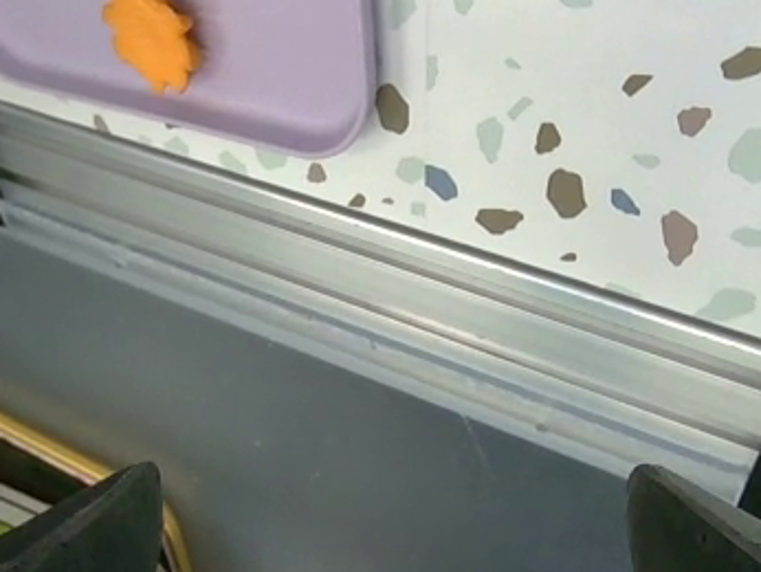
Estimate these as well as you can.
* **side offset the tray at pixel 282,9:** left: 41mm
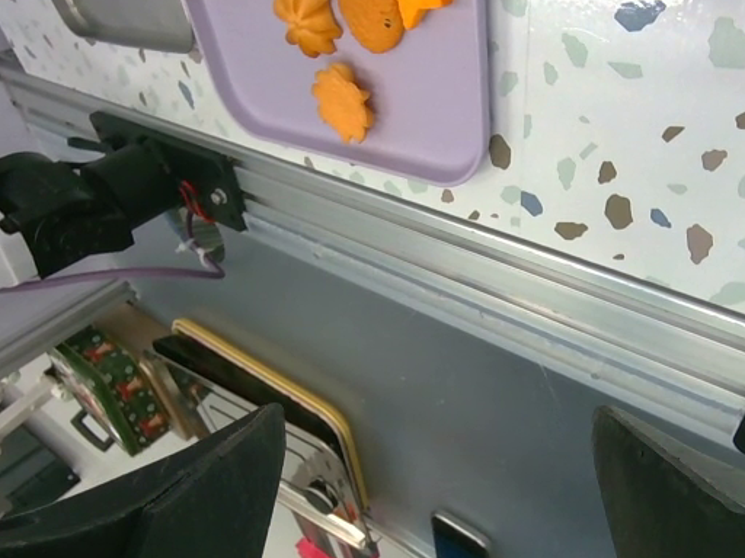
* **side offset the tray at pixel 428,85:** left: 6mm
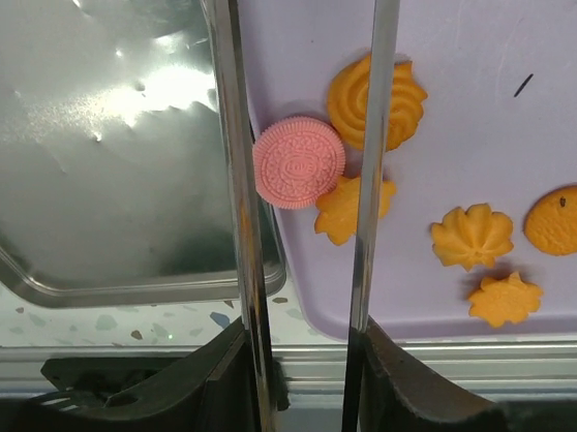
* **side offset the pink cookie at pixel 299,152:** left: 5mm
